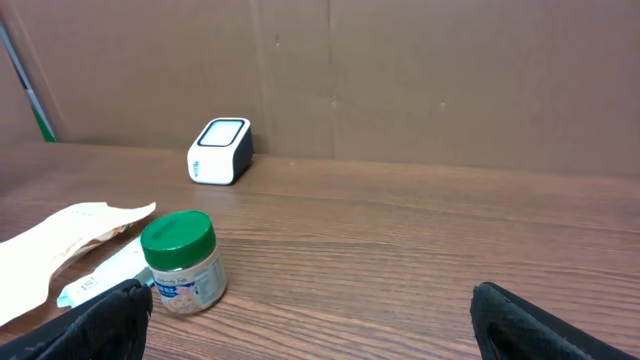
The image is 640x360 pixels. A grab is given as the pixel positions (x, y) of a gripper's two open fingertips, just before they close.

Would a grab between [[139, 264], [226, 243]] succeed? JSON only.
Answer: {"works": true}

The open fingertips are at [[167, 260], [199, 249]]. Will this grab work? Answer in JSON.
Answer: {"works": false, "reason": "too_narrow"}

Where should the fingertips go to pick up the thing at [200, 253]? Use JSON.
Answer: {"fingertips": [[136, 271], [226, 240]]}

